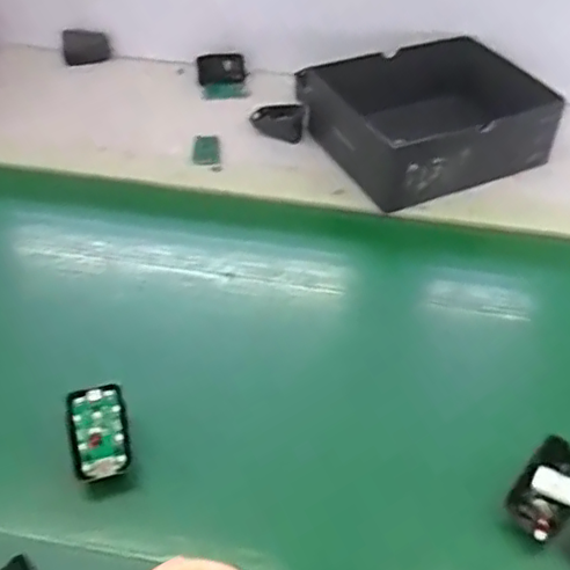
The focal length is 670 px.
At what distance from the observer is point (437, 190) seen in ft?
2.455

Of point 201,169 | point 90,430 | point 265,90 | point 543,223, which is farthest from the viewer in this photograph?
point 265,90

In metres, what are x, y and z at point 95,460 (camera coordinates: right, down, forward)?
(-0.140, 0.129, 0.517)

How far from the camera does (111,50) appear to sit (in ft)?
3.258

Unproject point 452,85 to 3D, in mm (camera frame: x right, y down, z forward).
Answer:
(220, -263, 861)

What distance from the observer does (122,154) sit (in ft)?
2.693

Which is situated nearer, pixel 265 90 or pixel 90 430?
pixel 90 430

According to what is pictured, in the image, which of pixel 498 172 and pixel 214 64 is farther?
pixel 214 64

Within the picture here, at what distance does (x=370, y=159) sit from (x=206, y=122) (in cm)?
29.1

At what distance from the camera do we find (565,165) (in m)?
0.776

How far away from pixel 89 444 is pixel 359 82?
0.560 metres

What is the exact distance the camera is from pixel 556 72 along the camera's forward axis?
3.075 feet

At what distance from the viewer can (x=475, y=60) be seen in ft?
2.759

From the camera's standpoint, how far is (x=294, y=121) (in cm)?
83.3

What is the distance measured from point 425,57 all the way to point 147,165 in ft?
1.239

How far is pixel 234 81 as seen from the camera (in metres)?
0.952

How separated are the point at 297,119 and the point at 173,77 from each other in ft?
0.848

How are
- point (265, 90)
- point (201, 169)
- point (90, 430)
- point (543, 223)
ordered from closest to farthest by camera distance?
1. point (90, 430)
2. point (543, 223)
3. point (201, 169)
4. point (265, 90)

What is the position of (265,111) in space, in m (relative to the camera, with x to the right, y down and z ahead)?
(-0.025, -0.225, 0.859)

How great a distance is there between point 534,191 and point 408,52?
0.806ft

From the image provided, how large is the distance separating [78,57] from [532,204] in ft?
2.218

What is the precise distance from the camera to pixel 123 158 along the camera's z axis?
820mm

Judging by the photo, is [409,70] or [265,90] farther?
[265,90]
